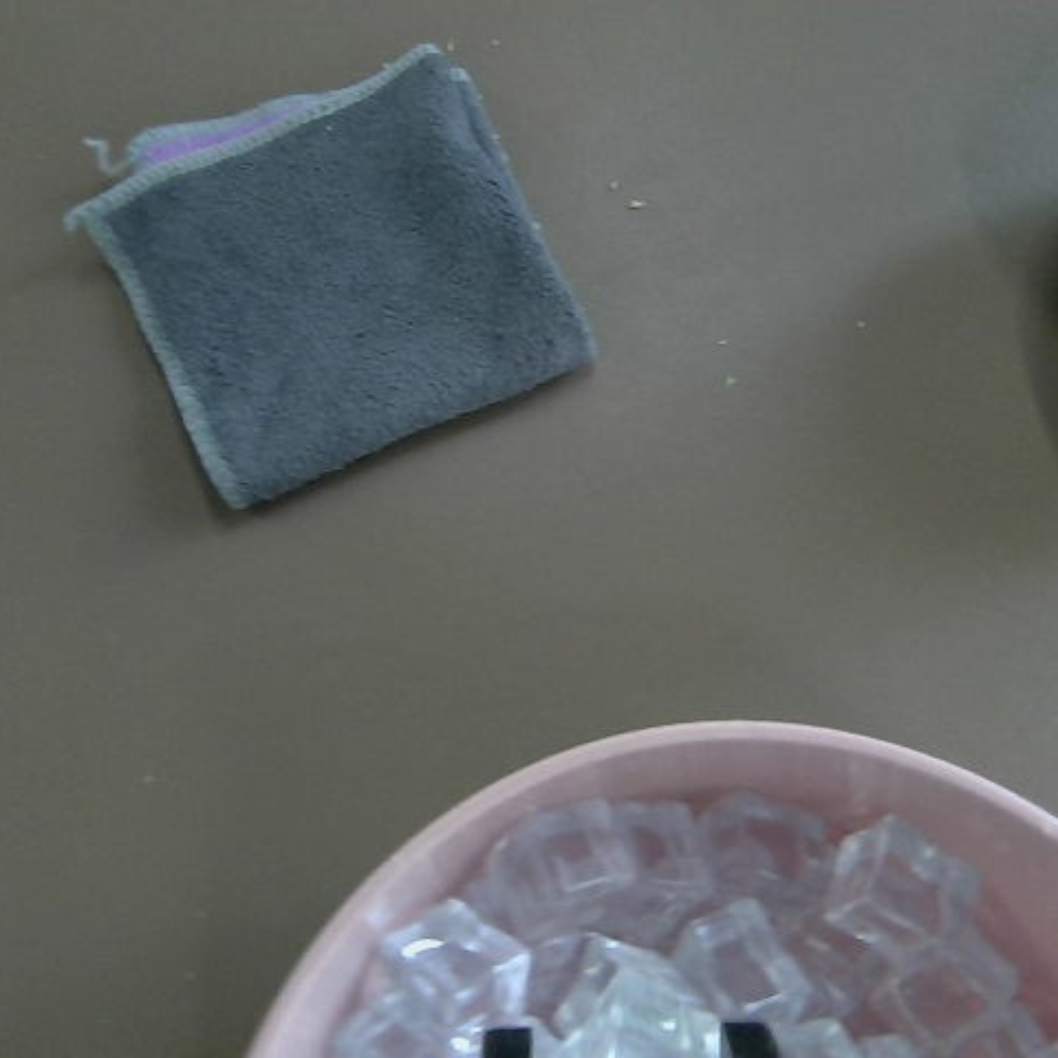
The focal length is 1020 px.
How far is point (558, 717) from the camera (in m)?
0.292
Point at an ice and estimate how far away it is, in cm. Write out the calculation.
Position in the image: (728, 953)
Endpoints: (705, 995), (781, 946)
Apparent span = sqrt((781 - 705)^2 + (995 - 946)^2) = 90 px
Real span ≈ 2.0 cm
Depth = focal length * real span / apparent span = 1020 * 2.0 / 90 = 22.7 cm
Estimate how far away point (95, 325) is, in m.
0.327
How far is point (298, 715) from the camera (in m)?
0.293
